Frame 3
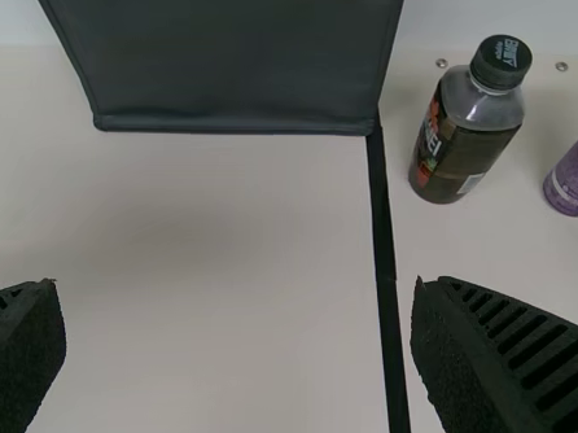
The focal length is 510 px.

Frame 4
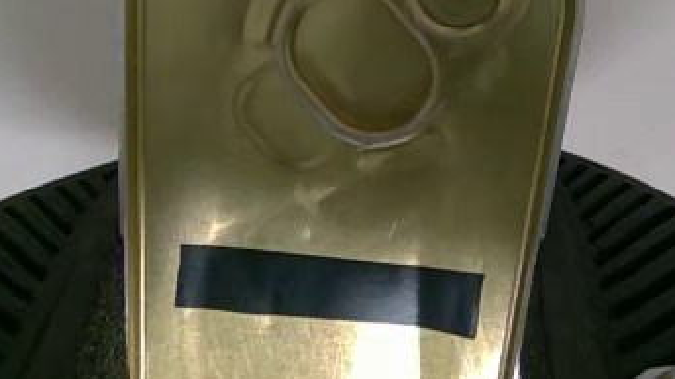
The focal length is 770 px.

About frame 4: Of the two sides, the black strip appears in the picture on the left.
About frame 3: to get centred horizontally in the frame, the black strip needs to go left.
